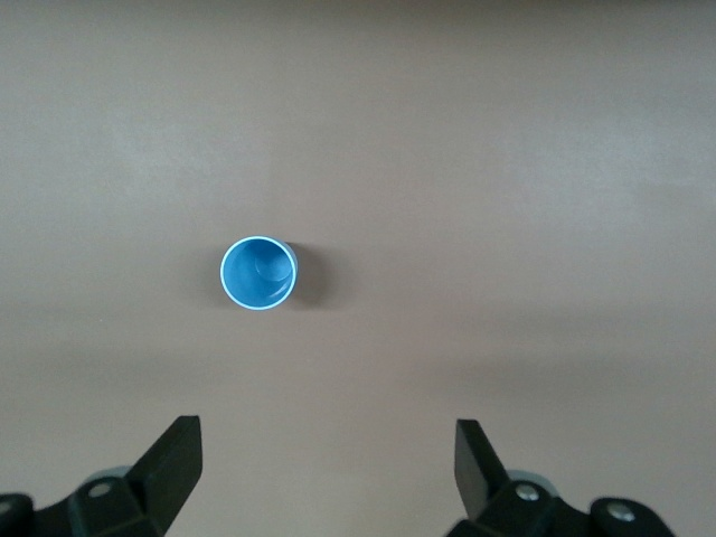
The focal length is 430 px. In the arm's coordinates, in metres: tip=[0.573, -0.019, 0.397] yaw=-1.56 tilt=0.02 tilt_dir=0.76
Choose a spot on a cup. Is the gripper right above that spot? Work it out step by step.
Cup: at (258, 273)
Where the gripper would land: (354, 285)
Error right in the image ≈ -0.122 m
Error up in the image ≈ 0.017 m
Image right, in the arm's axes = (cos(yaw), sin(yaw)) = (cos(-1.56), sin(-1.56)) = (0.011, -1.000)
Image up, in the arm's axes = (-sin(yaw), cos(yaw)) = (1.000, 0.011)
Move = error right * image right + error up * image up = -0.122 * (0.011, -1.000) + 0.017 * (1.000, 0.011) = (0.016, 0.122) m
New position = tip + move = (0.573, -0.019) + (0.016, 0.122) = (0.589, 0.103) m
Distance to move = sqrt(0.016^2 + 0.122^2) = 0.123 m
Lined up (within 0.02 m)? 0.123 >= 0.02, so no
